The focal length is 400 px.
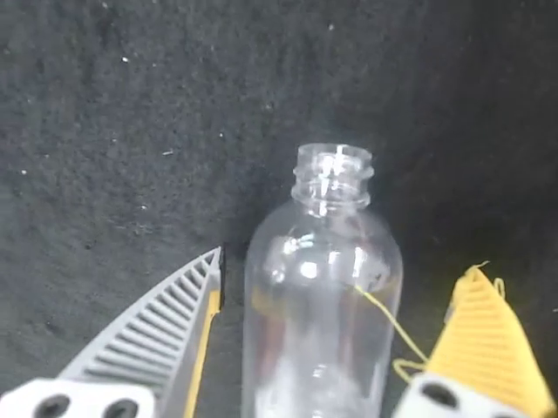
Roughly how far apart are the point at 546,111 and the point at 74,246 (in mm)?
157

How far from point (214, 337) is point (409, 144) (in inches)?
3.87

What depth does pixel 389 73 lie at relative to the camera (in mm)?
117

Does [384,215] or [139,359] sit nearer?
[139,359]

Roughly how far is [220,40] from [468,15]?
0.070 m

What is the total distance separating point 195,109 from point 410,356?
0.114 metres

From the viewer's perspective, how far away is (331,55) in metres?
0.117

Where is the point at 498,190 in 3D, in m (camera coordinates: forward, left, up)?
(0.122, -0.070, 0.005)

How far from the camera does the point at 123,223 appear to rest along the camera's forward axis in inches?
5.39

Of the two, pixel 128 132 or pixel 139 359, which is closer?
pixel 139 359

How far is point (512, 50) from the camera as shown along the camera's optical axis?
0.364 ft

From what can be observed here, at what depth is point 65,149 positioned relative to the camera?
13.2 centimetres

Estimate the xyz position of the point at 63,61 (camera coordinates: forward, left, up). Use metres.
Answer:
(0.124, 0.064, 0.045)

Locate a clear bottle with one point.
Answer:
(323, 287)

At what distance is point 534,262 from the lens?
0.127 metres

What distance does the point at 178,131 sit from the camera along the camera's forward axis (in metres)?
0.126

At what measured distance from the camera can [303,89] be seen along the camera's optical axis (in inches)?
4.73
